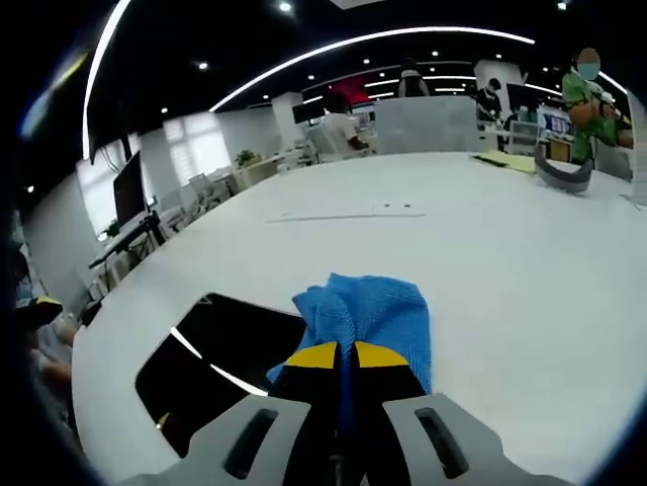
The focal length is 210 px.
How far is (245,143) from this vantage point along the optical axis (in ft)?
15.209

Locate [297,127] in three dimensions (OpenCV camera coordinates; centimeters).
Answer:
(-105.6, -327.8, 500.7)

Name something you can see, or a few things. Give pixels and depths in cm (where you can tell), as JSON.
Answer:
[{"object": "mirror", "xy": [217, 370]}, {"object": "cloth", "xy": [378, 314], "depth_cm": 11.9}]

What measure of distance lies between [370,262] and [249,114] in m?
6.160

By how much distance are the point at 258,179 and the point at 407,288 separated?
3.772 metres

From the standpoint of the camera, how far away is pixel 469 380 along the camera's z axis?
8.8 cm

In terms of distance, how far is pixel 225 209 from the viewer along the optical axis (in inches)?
25.82

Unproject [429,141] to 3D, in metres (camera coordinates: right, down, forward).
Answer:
(0.384, -0.445, 0.742)

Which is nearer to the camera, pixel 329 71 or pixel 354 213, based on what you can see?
pixel 354 213

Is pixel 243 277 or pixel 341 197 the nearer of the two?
pixel 243 277

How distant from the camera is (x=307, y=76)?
13.355ft

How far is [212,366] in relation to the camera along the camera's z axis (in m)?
0.132

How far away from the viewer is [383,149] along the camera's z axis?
0.835 m

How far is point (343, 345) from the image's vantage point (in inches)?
4.22

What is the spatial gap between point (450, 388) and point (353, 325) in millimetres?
72

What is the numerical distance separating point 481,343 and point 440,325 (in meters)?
0.034

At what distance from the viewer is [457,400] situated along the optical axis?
81mm

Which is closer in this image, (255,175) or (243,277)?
(243,277)
